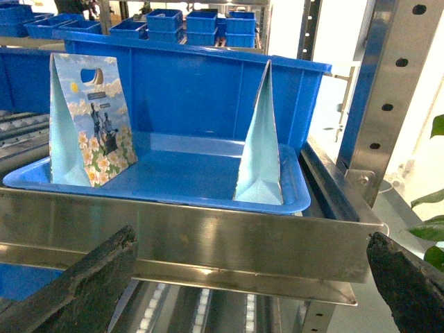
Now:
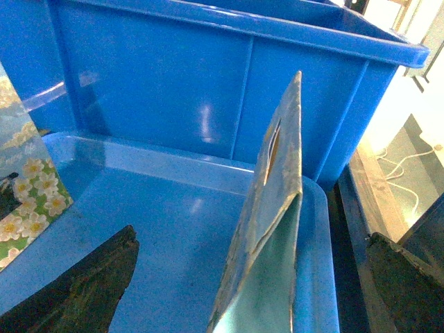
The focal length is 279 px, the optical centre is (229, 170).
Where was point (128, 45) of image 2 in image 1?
[174, 71]
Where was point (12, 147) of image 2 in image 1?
[118, 114]
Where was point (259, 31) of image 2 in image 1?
[246, 59]
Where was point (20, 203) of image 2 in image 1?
[117, 147]
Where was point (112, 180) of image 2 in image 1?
[157, 154]
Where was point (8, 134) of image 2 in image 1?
[117, 107]
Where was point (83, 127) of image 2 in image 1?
[136, 126]
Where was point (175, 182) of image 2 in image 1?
[198, 155]
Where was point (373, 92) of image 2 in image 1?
[309, 88]
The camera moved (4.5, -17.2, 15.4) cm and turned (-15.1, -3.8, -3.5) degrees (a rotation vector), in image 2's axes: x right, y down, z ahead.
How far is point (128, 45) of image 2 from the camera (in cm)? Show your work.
Match in image 1: (174, 71)
Lens distortion: small
Without the rotation = (174, 71) rotated by (15.1, 3.8, 3.5) degrees = (196, -24)
Disparity in y = -24 − 45 = -69 px
Pixels from centre = -24 − 170 = -194 px
Depth = (focal length × move down − pixels from centre × move ahead) ÷ disparity = (279 × (-17.2) − (-194) × 15.4) ÷ (-69) = (-4798.8 − (-2987.6)) ÷ (-69) = -1811.2 ÷ (-69) = 26.2 cm
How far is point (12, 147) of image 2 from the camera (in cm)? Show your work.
Match in image 1: (118, 114)
Lens distortion: small
Without the rotation = (118, 114) rotated by (15.1, 3.8, 3.5) degrees = (136, 27)
Disparity in x = 136 − 12 = 124 px
Pixels from centre = 136 − 229 = -93 px
Depth = (focal length × move right − pixels from centre × move ahead) ÷ disparity = (279 × 4.5 − (-93) × 15.4) ÷ 124 = (1255.5 − (-1432.2)) ÷ 124 = 2687.7 ÷ 124 = 21.7 cm
